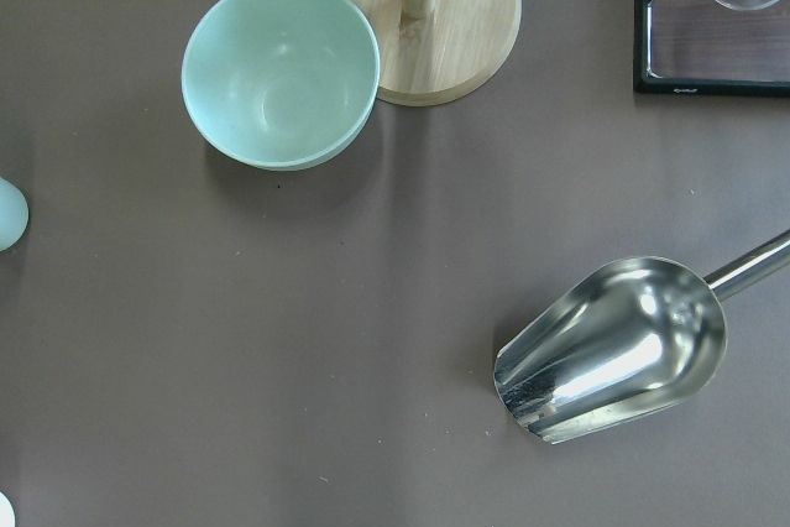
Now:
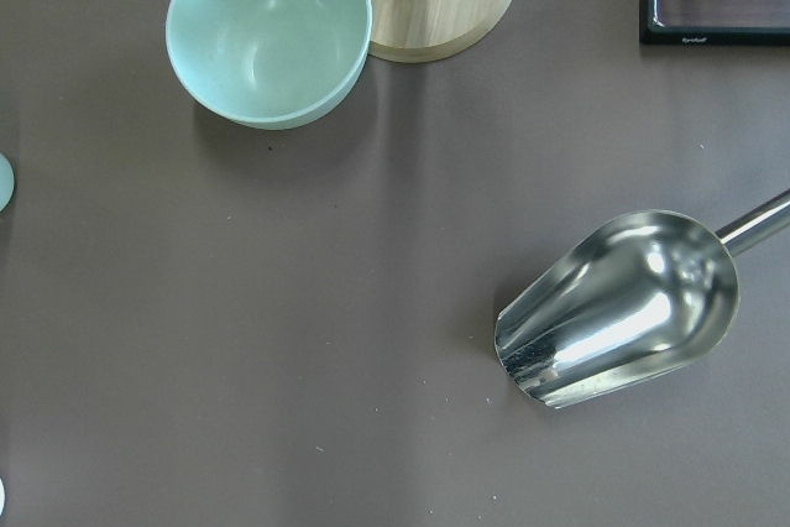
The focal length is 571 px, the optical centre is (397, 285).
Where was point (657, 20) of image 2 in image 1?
[650, 71]
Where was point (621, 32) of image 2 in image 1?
[616, 81]
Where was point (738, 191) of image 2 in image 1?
[726, 235]
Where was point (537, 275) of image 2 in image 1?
[537, 313]
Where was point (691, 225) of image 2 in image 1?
[681, 271]
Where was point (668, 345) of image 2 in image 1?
[659, 384]
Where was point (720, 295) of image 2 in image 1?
[708, 336]
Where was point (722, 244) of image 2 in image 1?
[710, 289]
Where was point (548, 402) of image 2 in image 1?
[545, 437]
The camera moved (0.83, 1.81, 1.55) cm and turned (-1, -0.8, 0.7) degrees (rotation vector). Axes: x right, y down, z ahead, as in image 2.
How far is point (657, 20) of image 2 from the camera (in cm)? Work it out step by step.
Same point in image 1: (650, 71)
Lens distortion: small
With the camera's turn undone = (650, 71) rotated by (1, 0.8, -0.7) degrees = (659, 55)
Shift in y = 55 - 20 = 35 px
Pixels from centre = 55 - 285 = -230 px
Depth = (focal length × move down - pixels from centre × move ahead) / shift = (571 × 1.81 - (-230) × 1.55) / 35 = (1033.51 - (-356.5)) / 35 = 1390.01 / 35 = 39.7 cm
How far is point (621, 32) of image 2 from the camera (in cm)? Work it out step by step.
Same point in image 1: (616, 81)
Lens distortion: small
With the camera's turn undone = (616, 81) rotated by (1, 0.8, -0.7) degrees = (624, 66)
Shift in y = 66 - 32 = 34 px
Pixels from centre = 66 - 285 = -219 px
Depth = (focal length × move down - pixels from centre × move ahead) / shift = (571 × 1.81 - (-219) × 1.55) / 34 = (1033.51 - (-339.45)) / 34 = 1372.96 / 34 = 40.4 cm
